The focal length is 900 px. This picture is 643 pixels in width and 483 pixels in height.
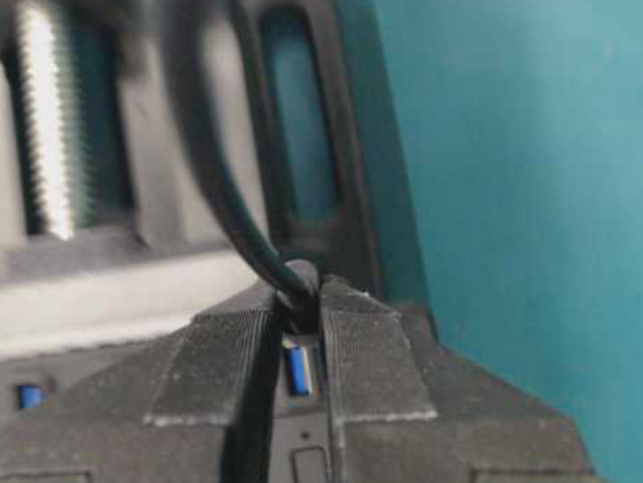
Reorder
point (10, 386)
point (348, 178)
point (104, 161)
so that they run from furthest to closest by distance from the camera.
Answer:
point (348, 178), point (104, 161), point (10, 386)

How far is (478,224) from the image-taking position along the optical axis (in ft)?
0.950

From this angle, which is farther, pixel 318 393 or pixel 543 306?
pixel 543 306

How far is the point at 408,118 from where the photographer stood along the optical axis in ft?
0.972

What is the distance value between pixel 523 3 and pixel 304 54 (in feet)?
0.249

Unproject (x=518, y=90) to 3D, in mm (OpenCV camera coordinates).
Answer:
(65, -50, 300)

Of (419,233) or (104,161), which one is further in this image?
(419,233)

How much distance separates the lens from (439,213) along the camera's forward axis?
290 millimetres

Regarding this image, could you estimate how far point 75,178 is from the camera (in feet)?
0.786

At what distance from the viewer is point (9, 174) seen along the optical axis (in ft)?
0.830

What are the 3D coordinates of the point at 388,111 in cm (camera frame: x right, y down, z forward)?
(2.2, -4.2, 29.6)

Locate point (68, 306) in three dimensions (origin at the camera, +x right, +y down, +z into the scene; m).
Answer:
(-0.062, 0.016, 0.220)

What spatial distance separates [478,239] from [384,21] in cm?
7.9

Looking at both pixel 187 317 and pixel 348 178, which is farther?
pixel 348 178

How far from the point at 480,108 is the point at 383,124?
33 millimetres

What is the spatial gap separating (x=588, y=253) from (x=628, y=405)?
0.050 meters

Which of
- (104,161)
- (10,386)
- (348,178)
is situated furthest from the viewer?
(348,178)

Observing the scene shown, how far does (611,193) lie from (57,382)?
0.183 m

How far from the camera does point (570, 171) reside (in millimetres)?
295

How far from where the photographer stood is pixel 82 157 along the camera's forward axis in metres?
0.242

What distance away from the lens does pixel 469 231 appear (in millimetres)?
289

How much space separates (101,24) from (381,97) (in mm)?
91

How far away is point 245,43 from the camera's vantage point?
0.901 ft
